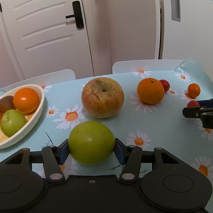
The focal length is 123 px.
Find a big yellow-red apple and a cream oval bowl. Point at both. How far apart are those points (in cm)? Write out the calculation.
Big yellow-red apple: pixel (103, 98), depth ≈ 18.0 cm
Cream oval bowl: pixel (35, 114), depth ≈ 19.9 cm
Gap across the image ≈ 11.9 cm
Depth gap = 19.9 - 18.0 = 1.9 cm
Distance = sqrt(gap across the image^2 + depth gap^2) = sqrt(11.9^2 + 1.9^2) = 12.1 cm
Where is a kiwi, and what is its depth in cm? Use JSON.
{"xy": [6, 103], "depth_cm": 24.7}
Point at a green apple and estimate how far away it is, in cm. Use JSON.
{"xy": [91, 142], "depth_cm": 11.6}
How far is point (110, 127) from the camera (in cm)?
20.6
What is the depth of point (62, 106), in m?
0.262
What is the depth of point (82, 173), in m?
0.155
